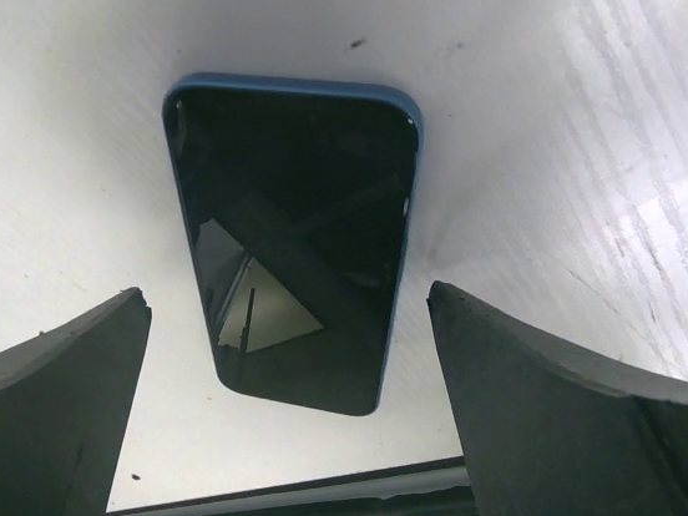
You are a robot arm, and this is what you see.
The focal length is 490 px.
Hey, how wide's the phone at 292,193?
2.8 in
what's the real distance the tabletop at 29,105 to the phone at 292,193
3.5 in
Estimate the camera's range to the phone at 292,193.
5.6 in
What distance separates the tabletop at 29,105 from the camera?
6.0 in
